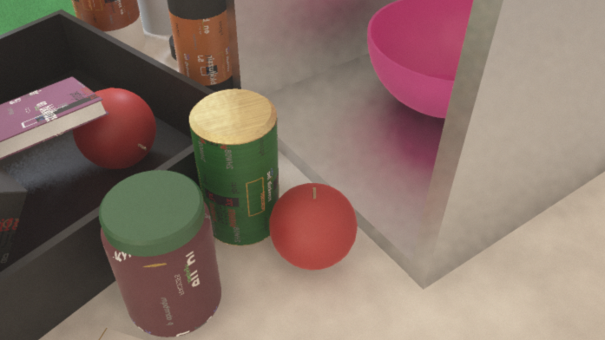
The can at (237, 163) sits 412 mm from the camera.
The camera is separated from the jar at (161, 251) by 349 mm.
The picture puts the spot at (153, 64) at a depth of 553 mm.
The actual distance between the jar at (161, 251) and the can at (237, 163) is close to 94 mm.
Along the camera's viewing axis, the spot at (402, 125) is 578 mm out.
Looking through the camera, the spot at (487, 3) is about 293 mm away.
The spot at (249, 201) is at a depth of 442 mm.
